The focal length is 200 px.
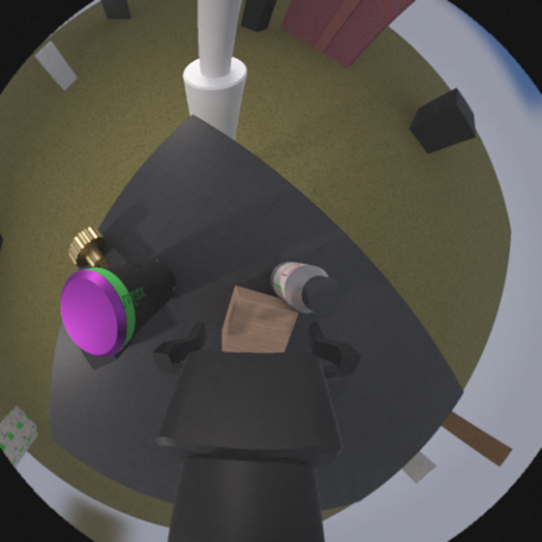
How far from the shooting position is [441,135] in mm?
887

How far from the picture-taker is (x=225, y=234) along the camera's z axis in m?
0.22

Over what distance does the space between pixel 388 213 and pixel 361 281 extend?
42.07 inches

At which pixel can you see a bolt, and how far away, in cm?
(88,249), 15.2 cm

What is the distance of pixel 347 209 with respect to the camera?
3.264ft

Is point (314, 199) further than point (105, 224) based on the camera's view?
Yes

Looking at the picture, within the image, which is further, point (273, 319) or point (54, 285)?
point (54, 285)

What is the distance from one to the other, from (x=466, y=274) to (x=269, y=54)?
268.9 centimetres

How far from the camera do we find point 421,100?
113.3 centimetres

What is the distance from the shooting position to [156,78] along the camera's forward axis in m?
0.65

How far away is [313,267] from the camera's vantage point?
17.4 cm

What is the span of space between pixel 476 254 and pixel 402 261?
1.66 metres

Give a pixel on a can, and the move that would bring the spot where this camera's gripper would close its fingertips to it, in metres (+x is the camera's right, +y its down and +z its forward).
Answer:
(114, 303), offset (-0.068, -0.036, -0.090)

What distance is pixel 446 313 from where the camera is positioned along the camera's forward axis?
53.89 inches

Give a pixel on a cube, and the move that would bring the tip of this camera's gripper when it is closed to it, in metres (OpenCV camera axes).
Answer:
(256, 322), offset (0.000, -0.006, 0.006)

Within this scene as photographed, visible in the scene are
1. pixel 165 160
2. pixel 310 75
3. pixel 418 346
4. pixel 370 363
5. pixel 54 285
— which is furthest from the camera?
pixel 310 75

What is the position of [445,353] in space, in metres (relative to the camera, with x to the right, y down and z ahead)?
(1.914, 0.907, 1.476)

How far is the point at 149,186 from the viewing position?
19.2 cm

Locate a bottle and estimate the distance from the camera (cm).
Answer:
[306,287], 15.4 cm

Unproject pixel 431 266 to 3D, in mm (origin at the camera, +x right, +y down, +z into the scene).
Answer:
(1255, -34, 1226)

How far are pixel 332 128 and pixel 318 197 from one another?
482 millimetres
